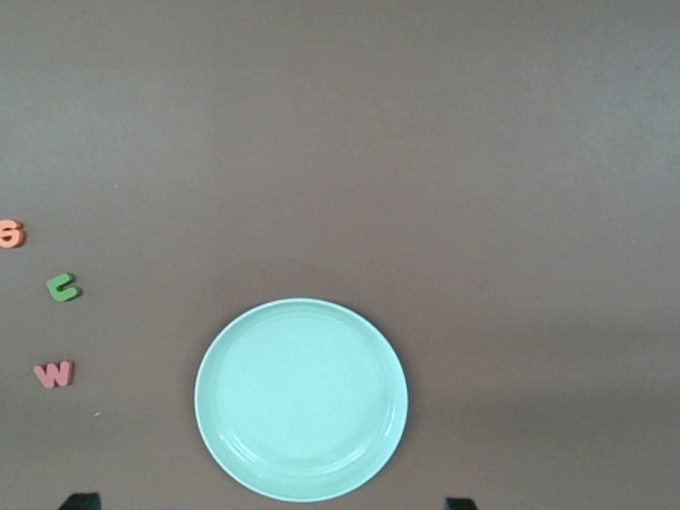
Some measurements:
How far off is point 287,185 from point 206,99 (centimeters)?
Best guess: 10.5 cm.
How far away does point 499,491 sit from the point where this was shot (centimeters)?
Maybe 56.3 cm.
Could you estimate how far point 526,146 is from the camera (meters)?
About 0.534 m from the camera.
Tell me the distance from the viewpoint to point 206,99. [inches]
Its depth is about 20.7 in.
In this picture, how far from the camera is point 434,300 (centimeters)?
That's 54.5 cm.
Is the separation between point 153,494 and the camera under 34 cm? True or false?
false
